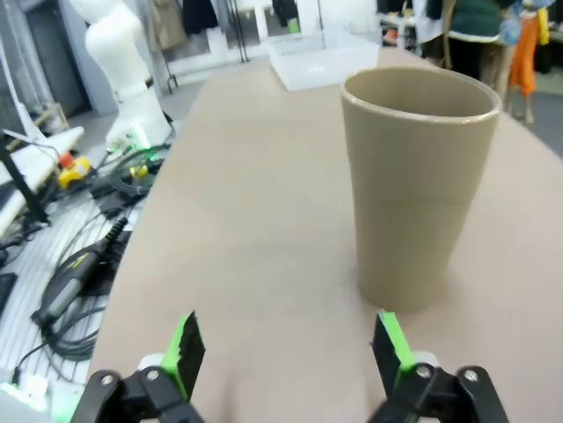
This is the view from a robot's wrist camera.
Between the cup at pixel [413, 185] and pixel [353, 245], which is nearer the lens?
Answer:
cup at pixel [413, 185]
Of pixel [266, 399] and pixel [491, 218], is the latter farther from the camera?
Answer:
yes
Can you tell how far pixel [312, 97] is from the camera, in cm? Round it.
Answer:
57
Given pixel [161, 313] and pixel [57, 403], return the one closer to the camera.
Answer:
pixel [161, 313]
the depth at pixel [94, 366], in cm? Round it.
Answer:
22
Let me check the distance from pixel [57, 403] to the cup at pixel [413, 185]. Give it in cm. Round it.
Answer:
48
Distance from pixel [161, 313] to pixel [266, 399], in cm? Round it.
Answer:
12
